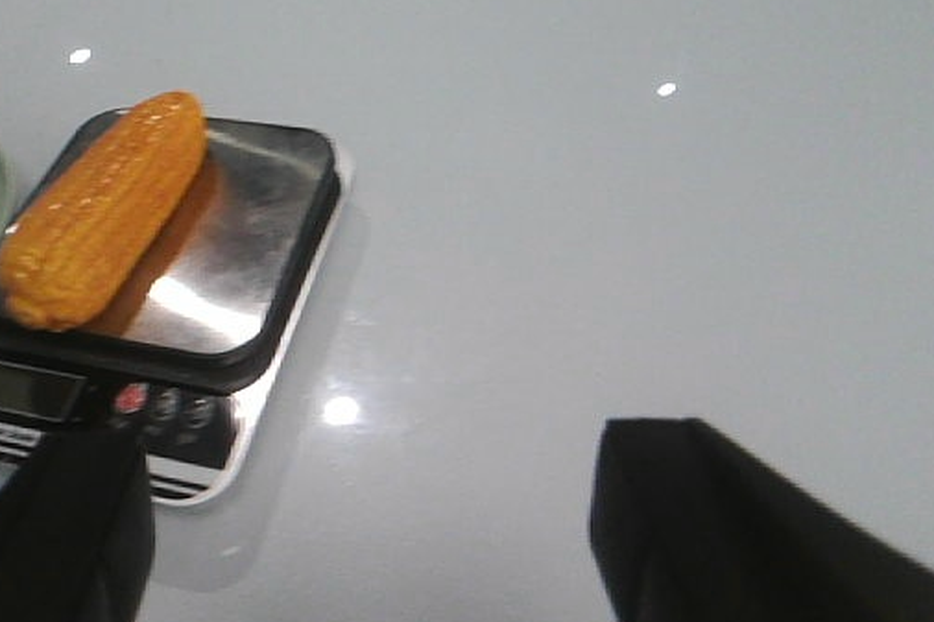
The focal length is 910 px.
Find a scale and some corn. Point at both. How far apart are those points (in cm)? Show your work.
Scale: pixel (181, 353), depth ≈ 36.0 cm
Corn: pixel (80, 239), depth ≈ 35.6 cm
Gap across the image ≈ 6.0 cm
Depth gap = 36.0 - 35.6 = 0.4 cm
Total distance = sqrt(gap across the image^2 + depth gap^2) = sqrt(6.0^2 + 0.4^2) = 6.0 cm
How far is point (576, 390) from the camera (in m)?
0.372
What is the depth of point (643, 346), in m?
0.384
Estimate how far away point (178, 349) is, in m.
0.361
